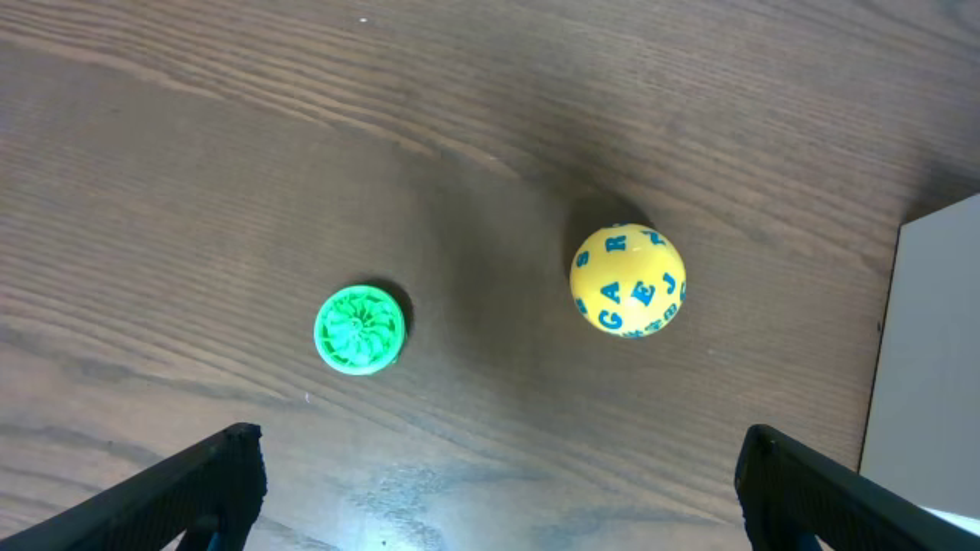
Question: Using the camera's axis convention (x right, y down, z forward), give the vector in mm that goes from the gripper's fingertips to the green disc toy.
Answer: (-77, -4, 191)

Question: Express the yellow lettered ball's location in a fingertip-centered frame whose axes match the camera (x right, y down, z forward). Units: mm.
Answer: (72, -33, 166)

